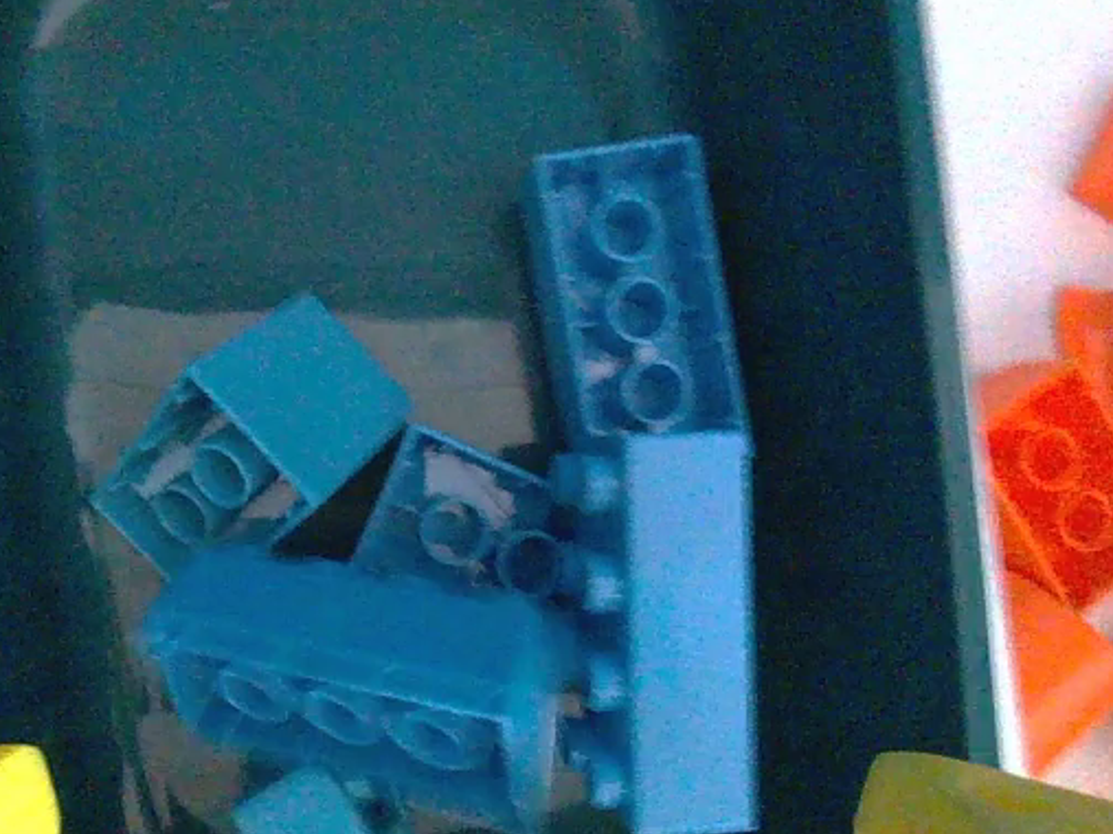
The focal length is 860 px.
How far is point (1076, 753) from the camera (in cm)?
20.4
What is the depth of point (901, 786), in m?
0.085
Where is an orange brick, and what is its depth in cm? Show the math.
Position in the image: (1067, 477)
Opposite edges: (1050, 369), (1088, 603)
Span in the image = sqrt((1088 - 1050)^2 + (603 - 369)^2) = 237 px
Physical span ≈ 5.1 cm
Distance = focal length * physical span / span in the image = 860 * 5.1 / 237 = 18.5 cm
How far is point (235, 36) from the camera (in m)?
0.175
